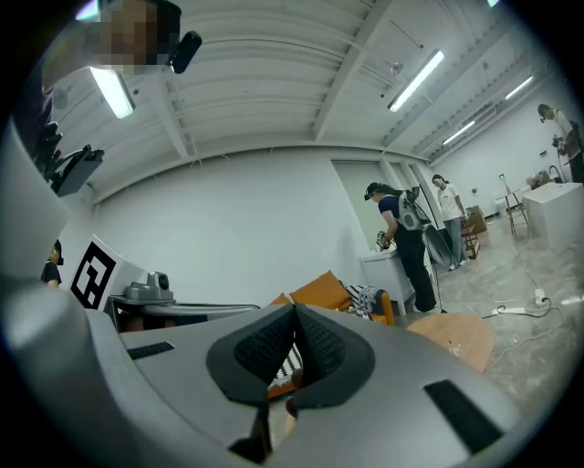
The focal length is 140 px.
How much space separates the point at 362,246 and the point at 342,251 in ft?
1.288

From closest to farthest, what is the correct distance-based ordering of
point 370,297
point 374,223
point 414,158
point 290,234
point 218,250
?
point 370,297 < point 218,250 < point 290,234 < point 374,223 < point 414,158

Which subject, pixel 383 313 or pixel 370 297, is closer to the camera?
pixel 383 313

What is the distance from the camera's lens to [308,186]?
6.482 ft

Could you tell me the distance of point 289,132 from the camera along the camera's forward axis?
1930 millimetres

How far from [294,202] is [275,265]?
0.869 metres

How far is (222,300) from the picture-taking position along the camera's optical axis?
1.306 meters

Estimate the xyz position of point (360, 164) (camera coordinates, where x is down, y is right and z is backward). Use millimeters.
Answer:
(-1636, 1485, -2793)

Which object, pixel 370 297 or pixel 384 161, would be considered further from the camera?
pixel 384 161

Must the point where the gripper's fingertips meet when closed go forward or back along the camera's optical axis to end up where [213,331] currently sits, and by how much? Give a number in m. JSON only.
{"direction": "back", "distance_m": 0.046}

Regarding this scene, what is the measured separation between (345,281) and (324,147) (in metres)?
2.367

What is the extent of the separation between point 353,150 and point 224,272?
128.24 inches

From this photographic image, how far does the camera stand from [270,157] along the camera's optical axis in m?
1.939

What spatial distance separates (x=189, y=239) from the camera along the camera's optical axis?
1359mm

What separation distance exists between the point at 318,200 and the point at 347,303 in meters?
1.394

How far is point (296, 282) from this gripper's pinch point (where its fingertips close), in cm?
154.3

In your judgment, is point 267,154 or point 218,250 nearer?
point 218,250

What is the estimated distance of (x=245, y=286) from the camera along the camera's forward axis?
1.412 m

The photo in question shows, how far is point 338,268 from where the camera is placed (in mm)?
1766

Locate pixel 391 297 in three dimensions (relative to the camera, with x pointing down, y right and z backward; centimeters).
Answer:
(76.8, 120.3, -144.8)

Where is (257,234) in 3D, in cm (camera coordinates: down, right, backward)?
(-2.2, -45.2, -159.5)

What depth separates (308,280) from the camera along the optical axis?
63.69 inches

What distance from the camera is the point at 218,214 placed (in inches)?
59.98

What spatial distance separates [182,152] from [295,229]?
1.830 metres

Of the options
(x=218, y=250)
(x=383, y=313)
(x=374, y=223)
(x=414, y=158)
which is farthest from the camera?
(x=414, y=158)

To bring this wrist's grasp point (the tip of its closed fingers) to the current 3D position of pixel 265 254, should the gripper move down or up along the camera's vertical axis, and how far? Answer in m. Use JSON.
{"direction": "down", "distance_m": 0.157}

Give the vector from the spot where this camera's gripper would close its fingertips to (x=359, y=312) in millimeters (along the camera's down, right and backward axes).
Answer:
(681, 626, -1066)
